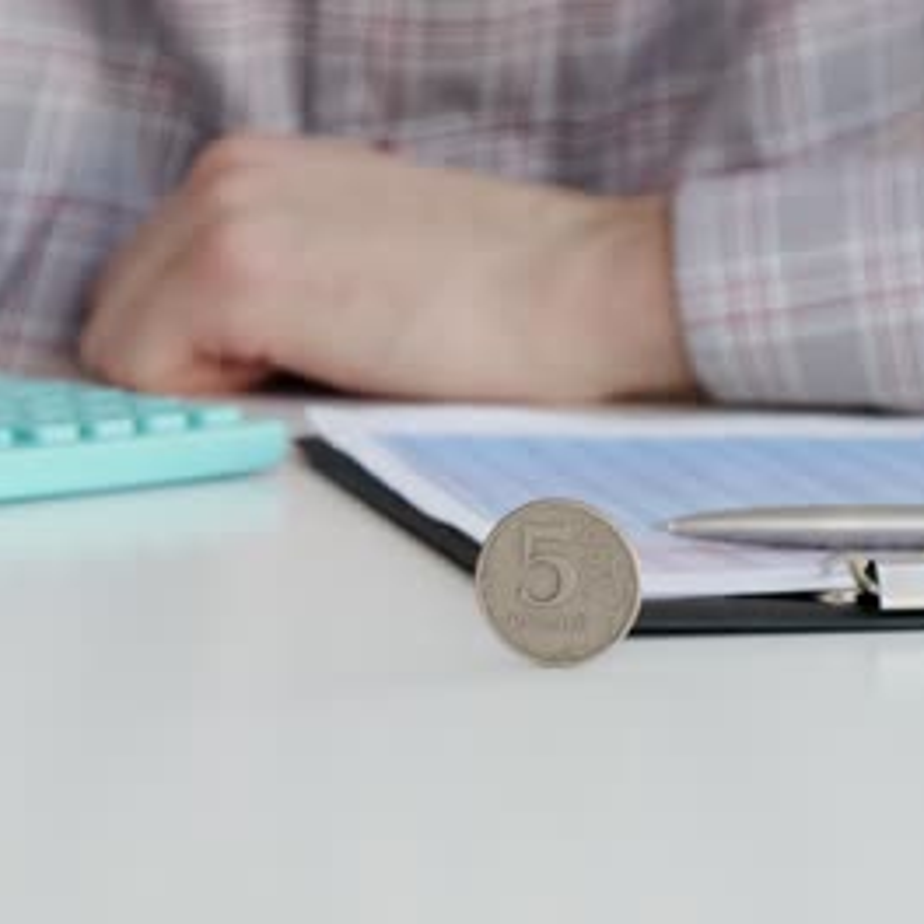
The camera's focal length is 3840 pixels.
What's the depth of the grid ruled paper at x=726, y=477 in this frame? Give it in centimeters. 72.6cm.
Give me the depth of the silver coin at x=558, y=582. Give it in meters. 0.592m.
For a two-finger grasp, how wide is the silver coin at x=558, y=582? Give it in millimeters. 25mm.
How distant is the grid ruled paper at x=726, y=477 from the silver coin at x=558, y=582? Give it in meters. 0.139m.
